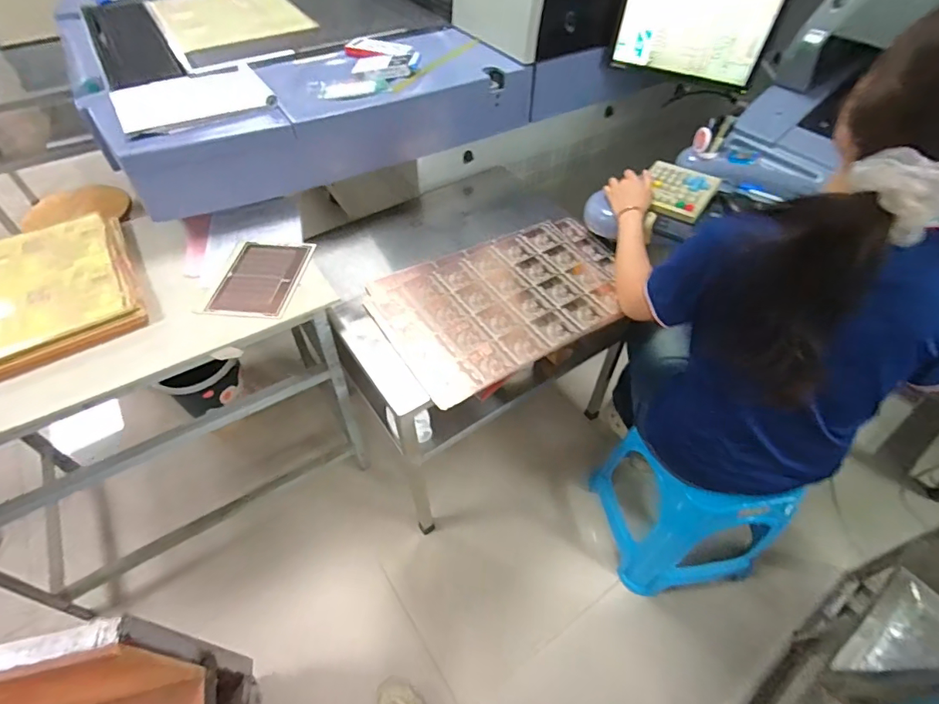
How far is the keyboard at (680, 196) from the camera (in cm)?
110.0
